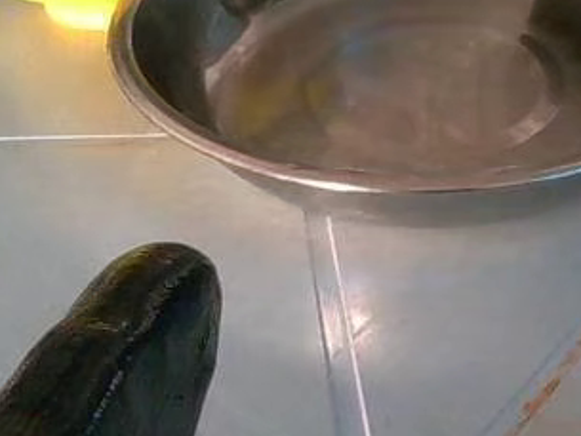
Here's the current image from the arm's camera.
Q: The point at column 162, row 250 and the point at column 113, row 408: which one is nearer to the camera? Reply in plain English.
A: It looks like the point at column 113, row 408 is nearer.
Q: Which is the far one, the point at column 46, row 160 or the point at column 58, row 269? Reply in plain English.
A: The point at column 46, row 160, by depth.
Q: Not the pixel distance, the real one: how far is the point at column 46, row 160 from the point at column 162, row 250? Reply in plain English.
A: Straight line: 130 millimetres.
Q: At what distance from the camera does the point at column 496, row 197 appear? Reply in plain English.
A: Approximately 161 millimetres.
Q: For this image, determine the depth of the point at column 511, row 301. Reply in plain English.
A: I'd estimate 154 millimetres.
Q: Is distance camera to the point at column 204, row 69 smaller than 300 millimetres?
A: Yes
